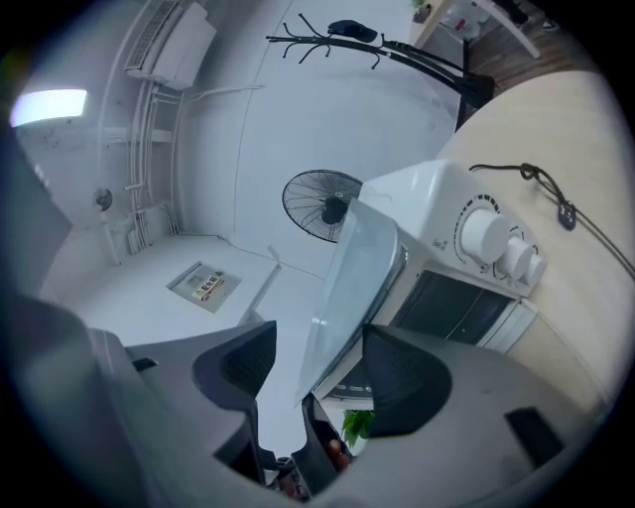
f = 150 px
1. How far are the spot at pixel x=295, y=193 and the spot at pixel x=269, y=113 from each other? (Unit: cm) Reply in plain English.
I'd say 94cm.
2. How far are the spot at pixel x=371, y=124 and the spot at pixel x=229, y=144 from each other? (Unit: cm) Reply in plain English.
I'd say 141cm.
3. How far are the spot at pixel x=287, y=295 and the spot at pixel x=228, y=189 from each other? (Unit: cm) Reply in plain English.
I'd say 132cm.
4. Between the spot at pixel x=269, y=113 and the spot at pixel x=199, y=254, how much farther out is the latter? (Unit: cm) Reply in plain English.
I'd say 34cm.
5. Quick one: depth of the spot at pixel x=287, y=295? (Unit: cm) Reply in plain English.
Around 137cm.
